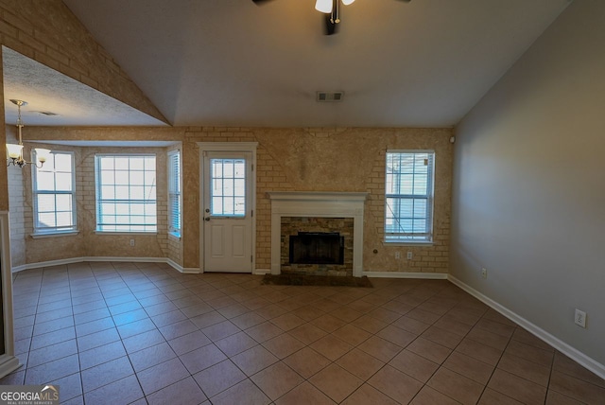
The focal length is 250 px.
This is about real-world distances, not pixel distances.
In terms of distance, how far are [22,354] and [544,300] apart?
4.79 metres

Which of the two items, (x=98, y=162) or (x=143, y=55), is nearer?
(x=143, y=55)

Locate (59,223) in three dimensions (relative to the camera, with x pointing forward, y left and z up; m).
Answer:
(4.48, 4.44, -0.39)

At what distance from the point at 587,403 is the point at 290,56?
149 inches

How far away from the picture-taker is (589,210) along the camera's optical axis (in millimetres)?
2064

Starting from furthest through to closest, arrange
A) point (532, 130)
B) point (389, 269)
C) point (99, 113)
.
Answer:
point (389, 269) → point (99, 113) → point (532, 130)

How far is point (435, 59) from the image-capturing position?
2.75 m

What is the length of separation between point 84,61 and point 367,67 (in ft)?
9.42

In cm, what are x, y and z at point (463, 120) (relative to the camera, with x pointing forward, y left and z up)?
(368, -241, 122)

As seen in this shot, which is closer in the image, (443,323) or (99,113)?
(443,323)

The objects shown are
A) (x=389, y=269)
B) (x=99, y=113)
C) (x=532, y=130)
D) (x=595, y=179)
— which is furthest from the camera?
(x=389, y=269)

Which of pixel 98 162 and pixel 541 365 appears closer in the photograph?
pixel 541 365

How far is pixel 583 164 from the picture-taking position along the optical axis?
6.90 feet

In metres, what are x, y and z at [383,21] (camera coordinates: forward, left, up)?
(2.36, -0.78, 1.74)

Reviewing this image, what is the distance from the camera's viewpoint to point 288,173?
4.07 meters

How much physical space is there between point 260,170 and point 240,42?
190cm

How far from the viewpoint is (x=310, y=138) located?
13.2ft

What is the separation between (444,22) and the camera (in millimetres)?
2367

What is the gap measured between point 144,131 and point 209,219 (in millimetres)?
1797

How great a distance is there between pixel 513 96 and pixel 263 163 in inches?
132

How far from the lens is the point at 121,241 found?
15.4 ft

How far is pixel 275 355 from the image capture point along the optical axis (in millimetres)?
2119

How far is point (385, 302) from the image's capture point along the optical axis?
319cm
